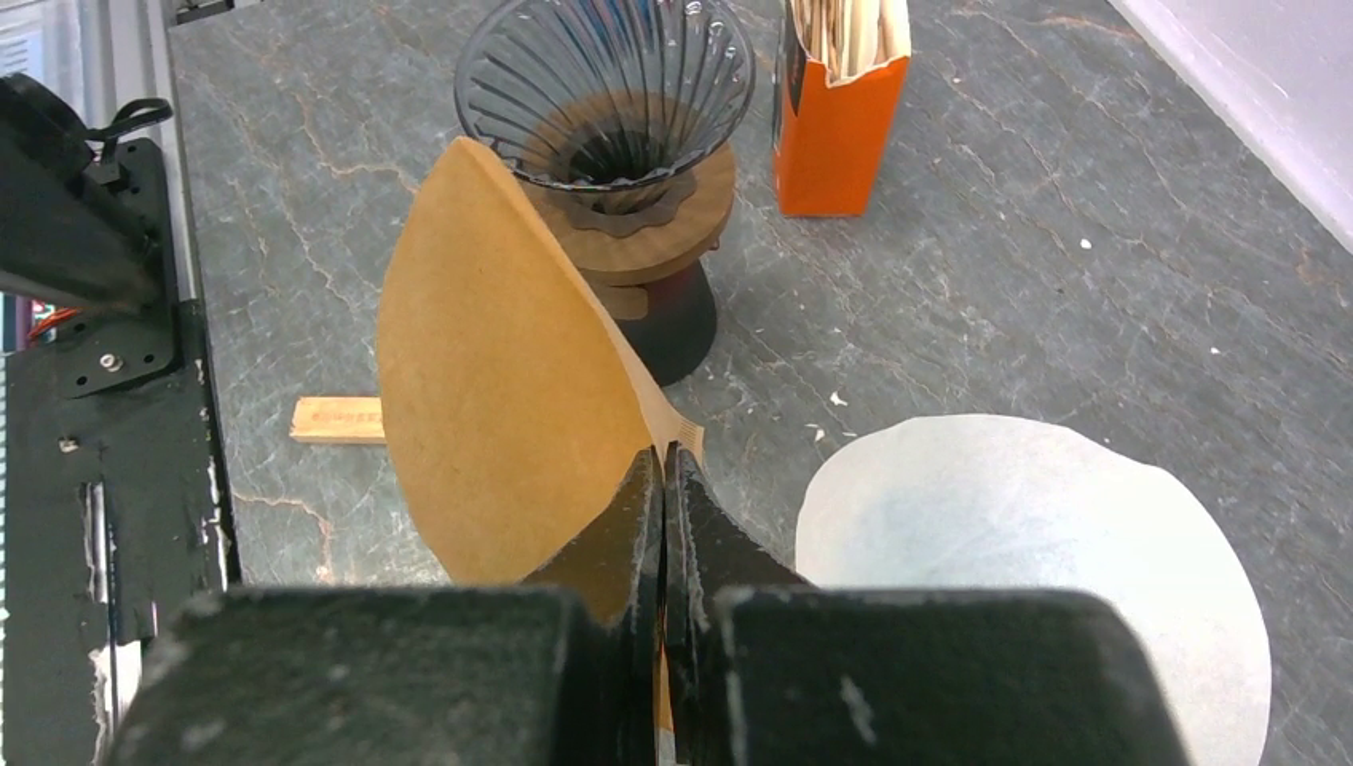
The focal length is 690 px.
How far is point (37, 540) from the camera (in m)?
0.39
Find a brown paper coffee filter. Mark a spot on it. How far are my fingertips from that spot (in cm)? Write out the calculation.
Where the fingertips would meet: at (665, 463), depth ≈ 15.0 cm
Brown paper coffee filter: at (524, 402), depth ≈ 15.9 cm
Forward = object depth - fingertip depth = 15.9 - 15.0 = 0.9 cm
Right of the fingertips ≈ -3.3 cm
Down from the fingertips ≈ -1.3 cm
Distance = √(forward² + right² + down²) = √(0.9² + (-3.3)² + (-1.3)²) = 3.7 cm
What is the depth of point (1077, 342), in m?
0.42
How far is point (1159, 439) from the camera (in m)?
0.39
